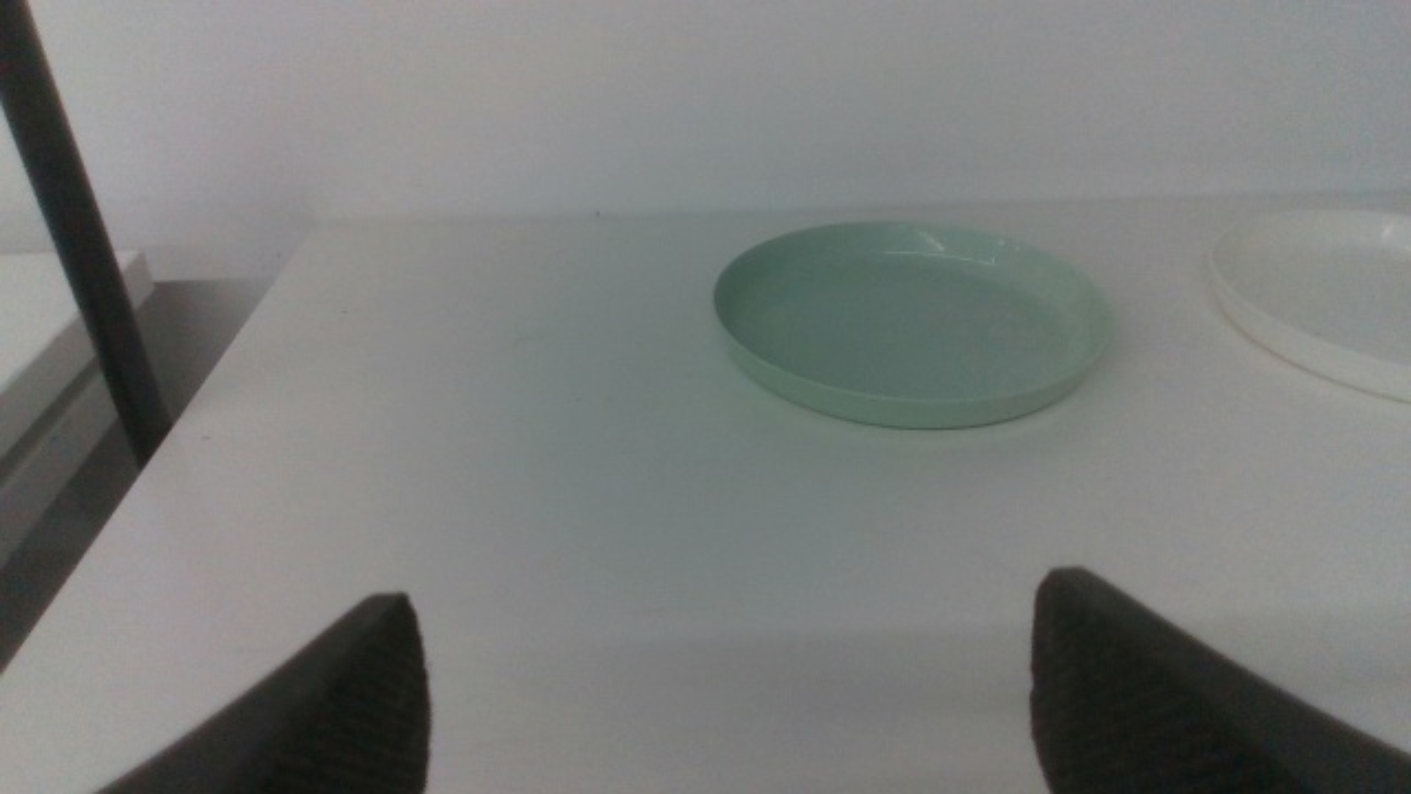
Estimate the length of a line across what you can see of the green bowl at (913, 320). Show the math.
Real size ≈ 18.4 cm
Opposite edges: (722, 325), (1112, 325)
Apparent size = 1112 - 722 = 390 px
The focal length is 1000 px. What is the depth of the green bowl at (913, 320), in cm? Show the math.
Distance from the camera = focal length × real size / apparent size = 1000 × 18.4 / 390 = 47.2 cm
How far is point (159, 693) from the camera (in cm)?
30.6
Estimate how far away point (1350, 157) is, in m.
0.637
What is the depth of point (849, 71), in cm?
59.3
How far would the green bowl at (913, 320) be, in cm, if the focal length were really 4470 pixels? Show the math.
Distance from the camera = focal length × real size / apparent size = 4470 × 18.4 / 390 = 210.9 cm
